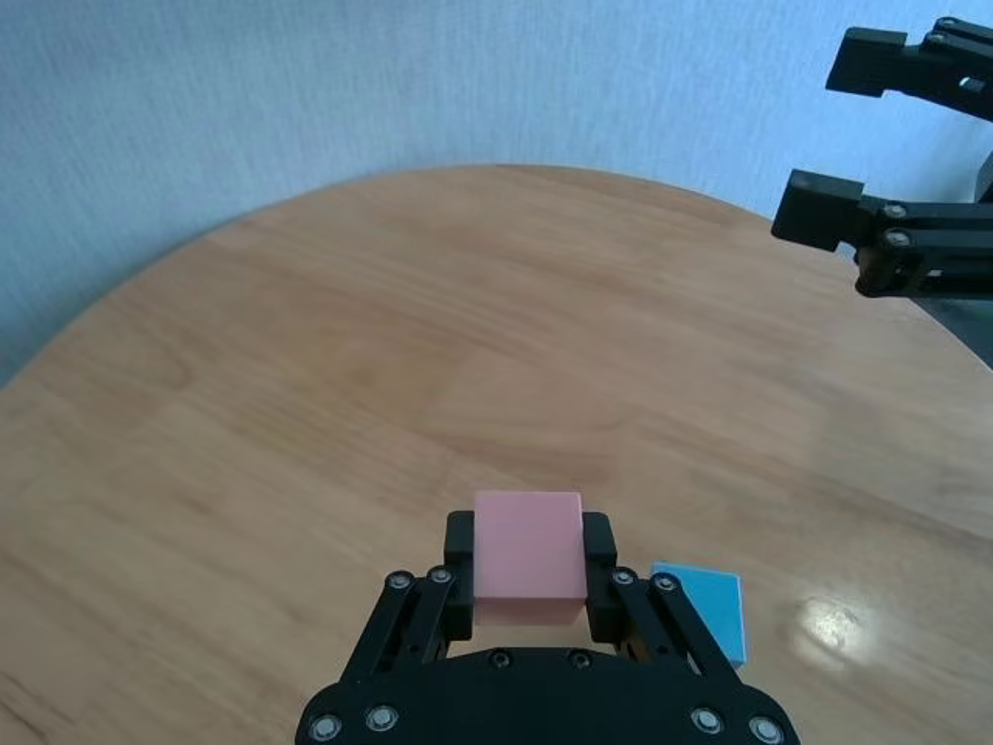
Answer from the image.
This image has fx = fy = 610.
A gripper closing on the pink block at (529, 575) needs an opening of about 2.9 cm.
